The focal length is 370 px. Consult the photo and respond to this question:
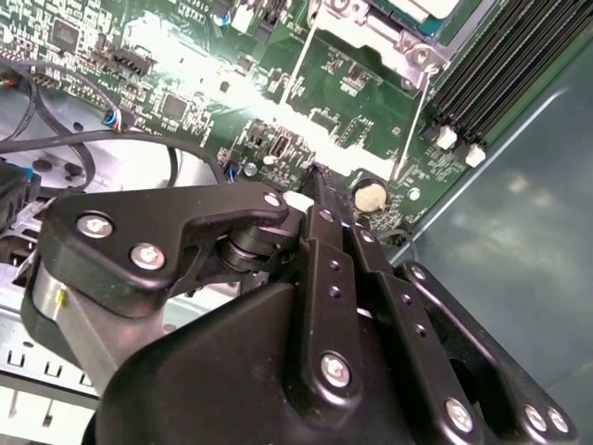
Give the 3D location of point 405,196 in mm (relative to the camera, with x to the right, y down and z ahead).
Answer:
(69, -15, 229)

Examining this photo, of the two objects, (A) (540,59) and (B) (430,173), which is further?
(B) (430,173)

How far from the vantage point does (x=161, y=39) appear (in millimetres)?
178

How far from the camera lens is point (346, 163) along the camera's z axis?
21.7cm

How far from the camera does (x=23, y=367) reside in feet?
0.650

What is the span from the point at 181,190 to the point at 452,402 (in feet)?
0.263

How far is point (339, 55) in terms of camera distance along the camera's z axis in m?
0.181

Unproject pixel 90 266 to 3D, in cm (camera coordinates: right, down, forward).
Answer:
(-3.8, 0.9, 6.8)

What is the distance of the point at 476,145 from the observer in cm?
19.4

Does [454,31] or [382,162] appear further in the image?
[382,162]

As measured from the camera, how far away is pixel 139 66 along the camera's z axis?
18.5 centimetres

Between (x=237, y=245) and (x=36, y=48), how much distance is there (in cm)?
16.1

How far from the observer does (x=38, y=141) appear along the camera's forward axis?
0.188 meters

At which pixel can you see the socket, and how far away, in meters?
(376, 36), 0.169 meters

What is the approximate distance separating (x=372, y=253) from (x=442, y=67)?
0.379 feet

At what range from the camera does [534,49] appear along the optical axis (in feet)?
0.580

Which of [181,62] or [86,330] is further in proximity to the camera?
[181,62]

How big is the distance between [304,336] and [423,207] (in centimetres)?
18.5
